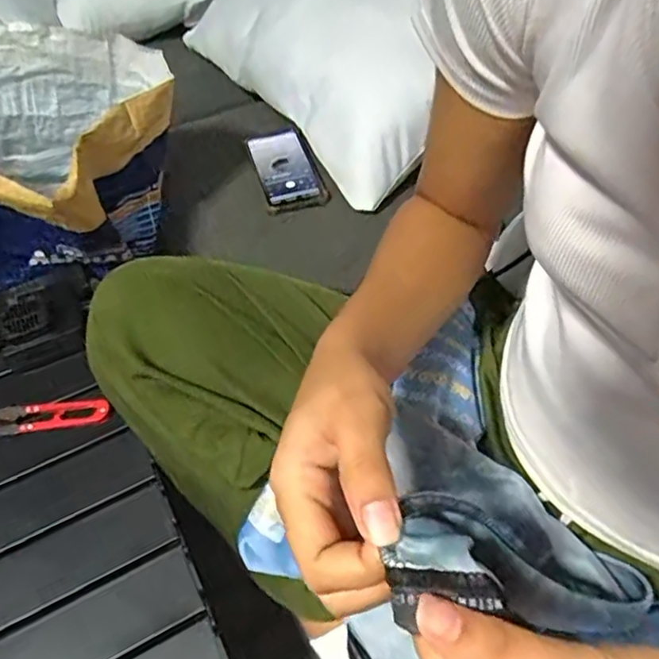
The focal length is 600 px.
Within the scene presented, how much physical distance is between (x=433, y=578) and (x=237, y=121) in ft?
2.696

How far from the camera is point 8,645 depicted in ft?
1.382

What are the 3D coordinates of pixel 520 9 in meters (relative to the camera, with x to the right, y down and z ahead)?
(0.078, -0.131, 0.245)

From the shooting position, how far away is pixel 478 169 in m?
0.375

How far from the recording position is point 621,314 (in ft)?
0.852

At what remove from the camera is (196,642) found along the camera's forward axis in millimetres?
419

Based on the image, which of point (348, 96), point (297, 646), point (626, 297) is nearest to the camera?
point (626, 297)

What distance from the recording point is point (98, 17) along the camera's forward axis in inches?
37.04

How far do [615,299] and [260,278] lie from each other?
31.1 centimetres

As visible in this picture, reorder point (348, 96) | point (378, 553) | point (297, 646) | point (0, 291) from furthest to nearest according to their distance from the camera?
point (348, 96), point (0, 291), point (297, 646), point (378, 553)

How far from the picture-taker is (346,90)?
72.3 centimetres

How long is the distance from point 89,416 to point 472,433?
331mm

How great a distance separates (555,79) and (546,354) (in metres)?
0.183

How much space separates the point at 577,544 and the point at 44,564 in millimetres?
384

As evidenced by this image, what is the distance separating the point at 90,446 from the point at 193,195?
0.361 metres

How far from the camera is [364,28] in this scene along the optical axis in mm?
735

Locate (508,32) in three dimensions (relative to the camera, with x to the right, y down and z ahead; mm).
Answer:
(76, -126, 254)

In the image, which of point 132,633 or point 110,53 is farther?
point 110,53

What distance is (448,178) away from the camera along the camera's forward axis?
0.394 m

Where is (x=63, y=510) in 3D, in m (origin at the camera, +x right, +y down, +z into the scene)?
(-0.217, 0.148, 0.484)

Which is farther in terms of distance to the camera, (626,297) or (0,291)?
(0,291)

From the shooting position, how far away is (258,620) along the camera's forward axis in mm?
494
